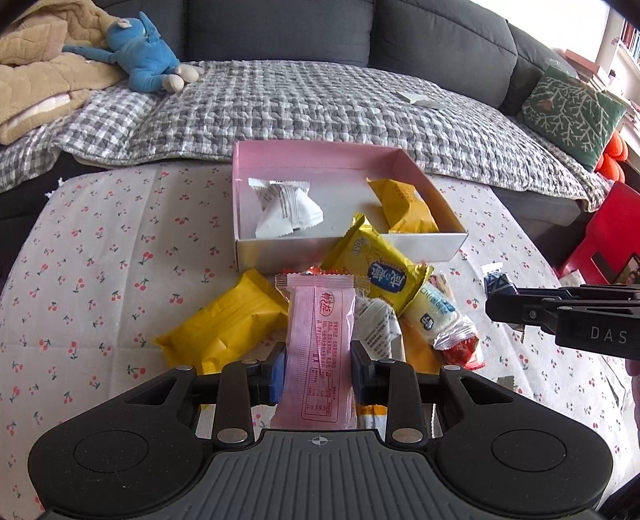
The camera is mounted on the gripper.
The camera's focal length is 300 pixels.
**Question:** Can you see whether the point at (272, 140) or the point at (109, 348) is farther from the camera?
**Answer:** The point at (272, 140) is further.

**Question:** Find an open pink-lined box. Give the pixel, then the depth in m.
**Answer:** (287, 253), 0.272 meters

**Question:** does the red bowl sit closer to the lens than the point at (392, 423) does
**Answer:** No red bowl in view, so I can't say.

**Question:** Find the pink snack packet. Give the pixel, then the depth in m.
**Answer:** (320, 339), 0.137 meters

**Question:** Please tell me the depth of the point at (441, 243) as seen from the camera.
**Answer:** Estimated at 0.313 meters.

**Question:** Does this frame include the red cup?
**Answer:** No

